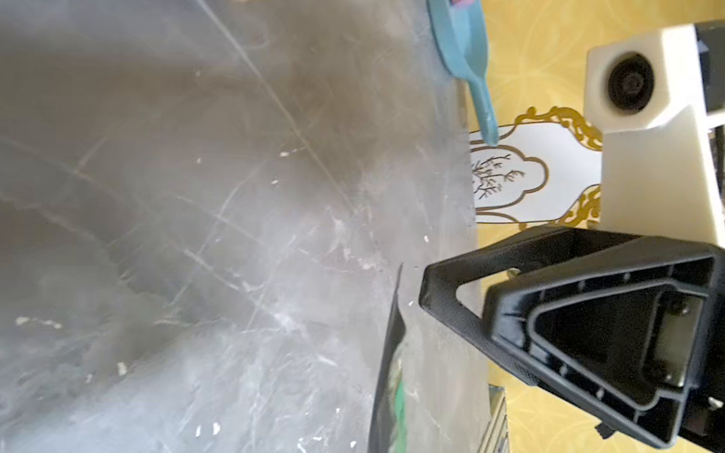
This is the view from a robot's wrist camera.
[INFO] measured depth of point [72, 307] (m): 0.144
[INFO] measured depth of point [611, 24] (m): 0.545
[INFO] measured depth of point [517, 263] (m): 0.174
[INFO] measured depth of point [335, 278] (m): 0.280
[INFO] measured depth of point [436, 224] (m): 0.451
